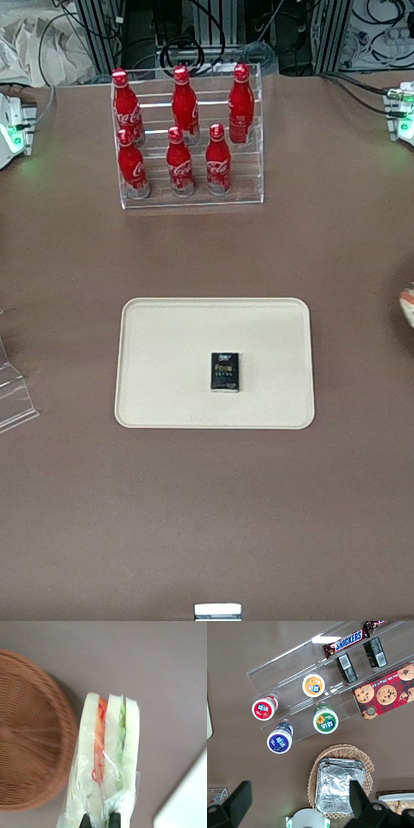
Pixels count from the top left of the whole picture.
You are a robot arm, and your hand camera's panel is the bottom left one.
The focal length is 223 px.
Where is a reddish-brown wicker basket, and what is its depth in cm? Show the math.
Position in the image: (2, 727)
Endpoints: (11, 652), (11, 810)
Apparent size = 810 − 652 = 158 px
Actual size ≈ 28.8 cm
Distance from the camera = focal length × actual size / apparent size = 223 × 28.8 / 158 = 40.6 cm
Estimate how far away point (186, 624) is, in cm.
38.1
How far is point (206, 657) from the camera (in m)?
0.39
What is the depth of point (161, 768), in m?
0.45
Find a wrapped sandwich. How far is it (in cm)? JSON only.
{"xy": [107, 753], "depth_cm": 16.5}
